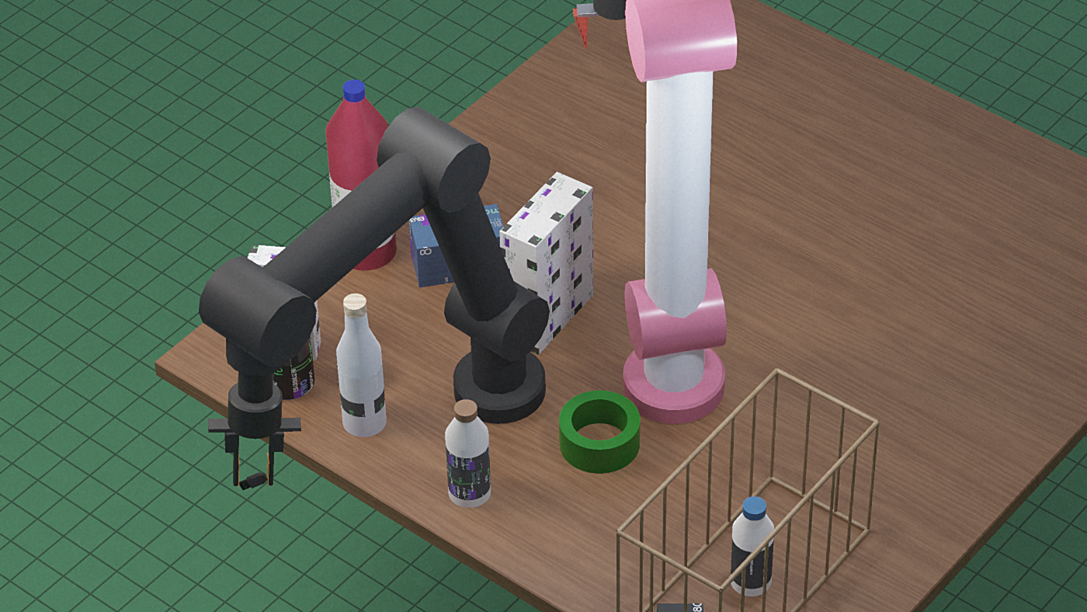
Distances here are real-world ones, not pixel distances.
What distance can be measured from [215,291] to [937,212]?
4.165ft

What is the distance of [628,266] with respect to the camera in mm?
4474

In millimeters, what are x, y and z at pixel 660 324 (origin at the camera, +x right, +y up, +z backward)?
(156, -24, -4141)

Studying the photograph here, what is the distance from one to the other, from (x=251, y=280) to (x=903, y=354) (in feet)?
3.456

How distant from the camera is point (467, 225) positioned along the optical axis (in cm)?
395.9

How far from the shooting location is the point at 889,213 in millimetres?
4543

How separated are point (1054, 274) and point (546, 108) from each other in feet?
2.686

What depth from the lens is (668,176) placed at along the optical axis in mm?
3969

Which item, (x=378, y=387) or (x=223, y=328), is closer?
(x=223, y=328)

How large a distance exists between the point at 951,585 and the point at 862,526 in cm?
77.9

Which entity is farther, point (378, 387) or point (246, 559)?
point (246, 559)

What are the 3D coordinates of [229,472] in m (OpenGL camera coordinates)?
(-0.509, -0.270, -5.033)

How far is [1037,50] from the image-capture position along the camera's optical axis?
5751 millimetres

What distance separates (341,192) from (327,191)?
1133 mm

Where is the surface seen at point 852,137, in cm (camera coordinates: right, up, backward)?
(46.4, 25.3, -466.3)

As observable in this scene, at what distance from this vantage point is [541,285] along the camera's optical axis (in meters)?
4.266

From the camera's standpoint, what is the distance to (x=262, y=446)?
5073 millimetres

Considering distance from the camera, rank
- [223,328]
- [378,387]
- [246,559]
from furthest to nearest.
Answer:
[246,559]
[378,387]
[223,328]

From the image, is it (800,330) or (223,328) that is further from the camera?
(800,330)

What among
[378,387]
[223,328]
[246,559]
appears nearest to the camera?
[223,328]

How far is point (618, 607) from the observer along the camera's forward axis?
154.78 inches

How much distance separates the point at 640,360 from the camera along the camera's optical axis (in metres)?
4.289

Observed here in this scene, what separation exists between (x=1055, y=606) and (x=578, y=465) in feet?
3.278
